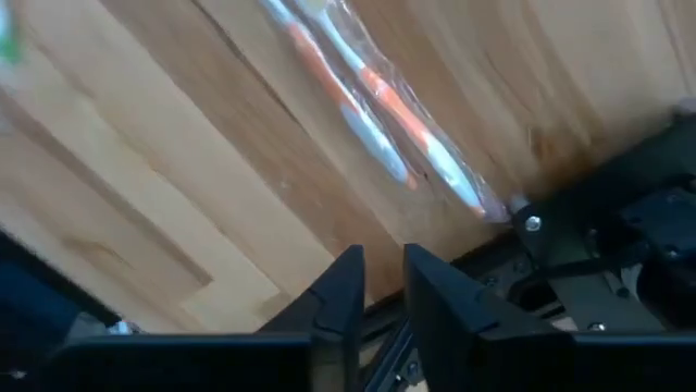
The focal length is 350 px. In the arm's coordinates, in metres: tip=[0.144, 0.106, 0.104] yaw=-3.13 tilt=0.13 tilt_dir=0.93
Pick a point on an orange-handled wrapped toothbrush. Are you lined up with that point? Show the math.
Orange-handled wrapped toothbrush: pixel (390, 101)
Going straight down, the gripper lands at: (388, 141)
Gap right in the picture ≈ 0.000 m
Gap up in the picture ≈ 0.024 m
Picture right, in the arm's axes = (cos(yaw), sin(yaw)) = (cos(-3.13), sin(-3.13)) = (-1.000, -0.012)
Picture up, in the arm's axes = (-sin(yaw), cos(yaw)) = (0.012, -1.000)
Move = gap right × picture right + gap up × picture up = 0.000 × (-1.000, -0.012) + 0.024 × (0.012, -1.000) = (0.000, -0.024) m
Target = tip + move = (0.144, 0.106) + (0.000, -0.024) = (0.144, 0.082) m
Length of the move = √(0.000² + (-0.024)²) = 0.024 m
Lined up (within 0.02 m)? 0.024 ≥ 0.02, so no
